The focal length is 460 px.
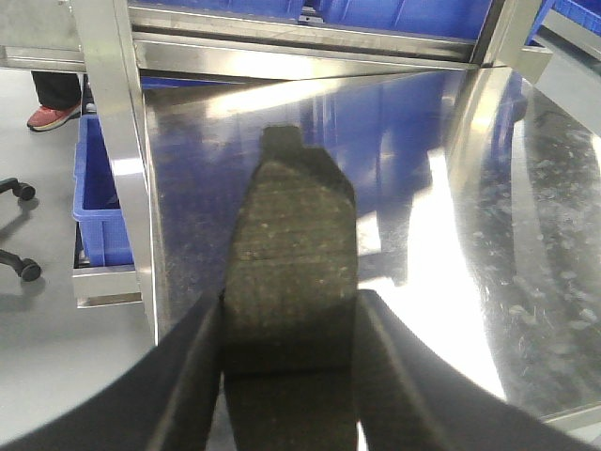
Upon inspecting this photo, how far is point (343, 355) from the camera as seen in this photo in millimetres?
114

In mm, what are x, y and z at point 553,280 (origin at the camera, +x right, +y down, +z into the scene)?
(251, 73, 447)

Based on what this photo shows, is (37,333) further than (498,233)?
Yes

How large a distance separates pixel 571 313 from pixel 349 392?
388 mm

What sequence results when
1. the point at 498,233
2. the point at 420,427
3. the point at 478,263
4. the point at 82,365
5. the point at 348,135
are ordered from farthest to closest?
the point at 82,365 > the point at 348,135 > the point at 498,233 > the point at 478,263 > the point at 420,427

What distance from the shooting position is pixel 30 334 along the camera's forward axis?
1.19 meters

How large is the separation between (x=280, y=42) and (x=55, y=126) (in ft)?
4.94

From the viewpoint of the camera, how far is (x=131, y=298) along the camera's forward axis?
99.2 cm

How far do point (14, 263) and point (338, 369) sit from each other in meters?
1.37

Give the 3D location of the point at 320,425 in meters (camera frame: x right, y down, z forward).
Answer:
(0.007, 0.055, 0.116)

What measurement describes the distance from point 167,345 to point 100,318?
4.221ft

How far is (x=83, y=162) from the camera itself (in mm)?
961

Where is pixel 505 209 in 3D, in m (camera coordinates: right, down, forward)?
(0.239, 0.006, 0.520)

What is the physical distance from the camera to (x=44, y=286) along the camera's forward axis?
1.31 metres

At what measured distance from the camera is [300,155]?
0.384ft

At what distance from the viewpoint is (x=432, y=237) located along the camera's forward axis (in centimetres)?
47.6

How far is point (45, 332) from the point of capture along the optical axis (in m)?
1.20

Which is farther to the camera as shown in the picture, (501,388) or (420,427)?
(501,388)

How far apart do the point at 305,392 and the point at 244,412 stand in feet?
0.05

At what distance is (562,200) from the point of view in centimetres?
53.6

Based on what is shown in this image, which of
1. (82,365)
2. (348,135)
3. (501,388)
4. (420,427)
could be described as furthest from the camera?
(82,365)

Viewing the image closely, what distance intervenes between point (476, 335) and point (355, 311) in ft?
1.06

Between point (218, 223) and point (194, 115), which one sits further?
point (194, 115)
